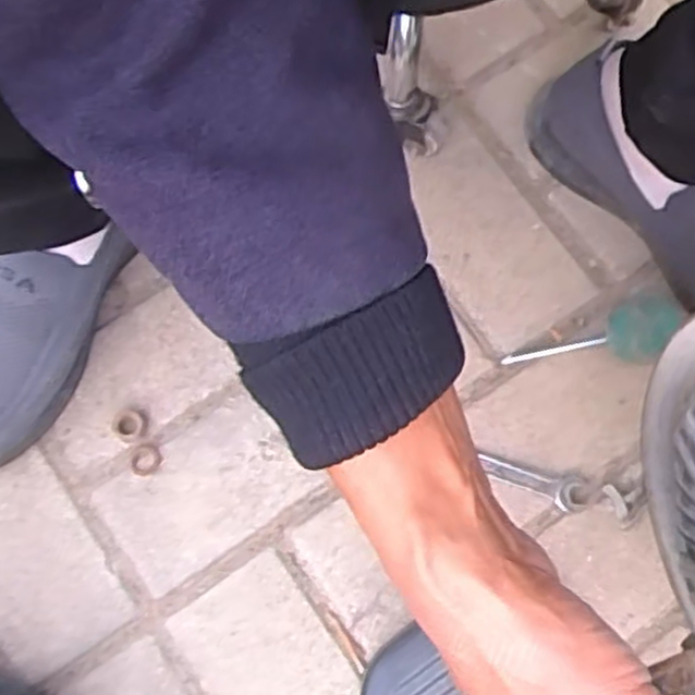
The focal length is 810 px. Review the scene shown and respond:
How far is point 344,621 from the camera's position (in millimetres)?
535

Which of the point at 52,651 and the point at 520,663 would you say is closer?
the point at 520,663

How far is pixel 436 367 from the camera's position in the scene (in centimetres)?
26.4

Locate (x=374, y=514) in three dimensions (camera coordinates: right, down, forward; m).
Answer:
(0.009, 0.054, 0.259)

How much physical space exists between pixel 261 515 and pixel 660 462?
26.2 centimetres

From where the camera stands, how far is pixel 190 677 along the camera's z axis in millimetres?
528

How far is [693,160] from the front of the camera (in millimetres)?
518

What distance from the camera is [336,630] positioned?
53.5 cm

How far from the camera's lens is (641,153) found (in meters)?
0.522

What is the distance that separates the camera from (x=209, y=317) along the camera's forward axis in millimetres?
263

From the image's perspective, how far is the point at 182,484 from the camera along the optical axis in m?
0.555

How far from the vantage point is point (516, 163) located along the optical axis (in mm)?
624

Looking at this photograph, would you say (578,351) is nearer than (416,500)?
No

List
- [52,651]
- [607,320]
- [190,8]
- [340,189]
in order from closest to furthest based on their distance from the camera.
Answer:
[190,8] → [340,189] → [52,651] → [607,320]

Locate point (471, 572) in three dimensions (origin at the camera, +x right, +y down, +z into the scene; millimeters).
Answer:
(39, 71, 252)

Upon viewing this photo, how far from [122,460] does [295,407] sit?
1.116 ft

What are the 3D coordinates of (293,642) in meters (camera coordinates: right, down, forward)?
(-0.036, 0.196, 0.532)

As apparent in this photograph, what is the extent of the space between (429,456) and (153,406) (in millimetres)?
346

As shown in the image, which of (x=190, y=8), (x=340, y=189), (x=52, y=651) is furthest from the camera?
(x=52, y=651)

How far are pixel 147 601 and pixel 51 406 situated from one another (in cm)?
14.6

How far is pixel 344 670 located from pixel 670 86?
40.9 cm

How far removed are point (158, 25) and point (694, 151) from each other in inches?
15.83

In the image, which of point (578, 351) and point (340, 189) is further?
point (578, 351)
